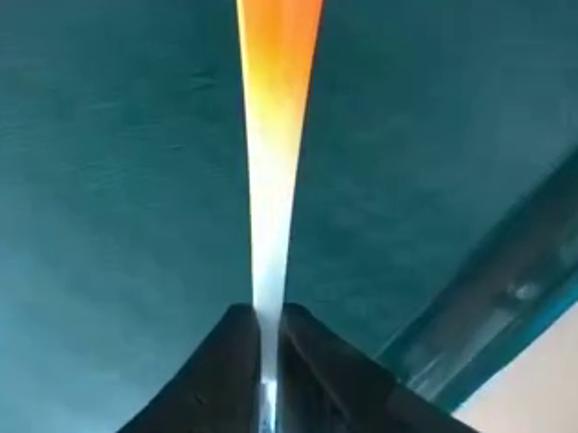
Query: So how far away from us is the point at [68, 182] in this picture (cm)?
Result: approximately 18.0 cm
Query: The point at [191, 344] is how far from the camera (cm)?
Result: approximately 20.5 cm
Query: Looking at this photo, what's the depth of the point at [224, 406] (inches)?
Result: approximately 2.6 in
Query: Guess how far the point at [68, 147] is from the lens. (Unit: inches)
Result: approximately 6.9 in
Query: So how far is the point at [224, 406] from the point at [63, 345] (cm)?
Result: approximately 15.6 cm
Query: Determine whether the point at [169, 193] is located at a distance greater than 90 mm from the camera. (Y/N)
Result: Y
